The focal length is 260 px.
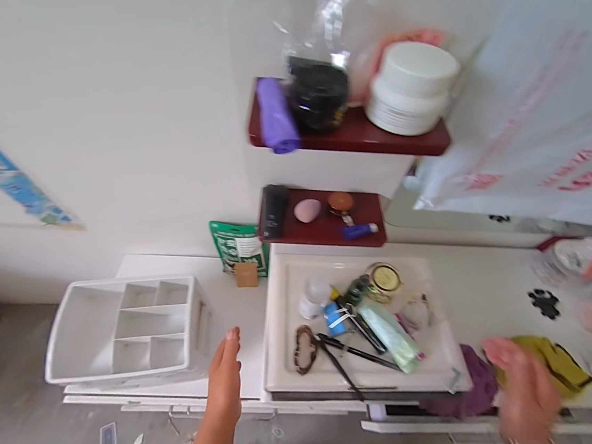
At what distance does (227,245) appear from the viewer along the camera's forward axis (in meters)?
0.77

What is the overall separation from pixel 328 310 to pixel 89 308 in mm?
545

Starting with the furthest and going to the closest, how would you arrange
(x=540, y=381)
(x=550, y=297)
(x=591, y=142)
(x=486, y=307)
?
(x=486, y=307), (x=550, y=297), (x=591, y=142), (x=540, y=381)

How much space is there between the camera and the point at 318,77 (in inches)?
11.63

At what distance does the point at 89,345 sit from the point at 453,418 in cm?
79.5

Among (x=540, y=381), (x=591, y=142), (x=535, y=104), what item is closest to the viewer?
(x=540, y=381)

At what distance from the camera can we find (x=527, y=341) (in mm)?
610

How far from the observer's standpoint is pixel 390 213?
883 mm

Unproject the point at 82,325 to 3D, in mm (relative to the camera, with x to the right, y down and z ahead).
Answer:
(-473, 229, 585)

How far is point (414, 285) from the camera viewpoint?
1.611ft

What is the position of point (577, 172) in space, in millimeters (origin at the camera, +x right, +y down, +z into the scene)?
(537, -95, 504)

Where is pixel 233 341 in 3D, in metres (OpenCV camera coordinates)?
(-0.098, 0.186, 0.411)

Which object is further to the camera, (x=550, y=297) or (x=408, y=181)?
(x=550, y=297)

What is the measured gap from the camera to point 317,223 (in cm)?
53.2

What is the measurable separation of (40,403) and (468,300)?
5.770ft

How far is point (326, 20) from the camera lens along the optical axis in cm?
30.5

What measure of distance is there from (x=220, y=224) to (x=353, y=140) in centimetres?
50.3

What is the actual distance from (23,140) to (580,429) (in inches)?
53.49

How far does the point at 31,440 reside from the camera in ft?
3.54

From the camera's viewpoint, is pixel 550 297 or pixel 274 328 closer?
pixel 274 328

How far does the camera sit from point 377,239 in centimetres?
52.1

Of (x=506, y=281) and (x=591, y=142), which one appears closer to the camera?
(x=591, y=142)

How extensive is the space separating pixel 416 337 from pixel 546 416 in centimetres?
16.6
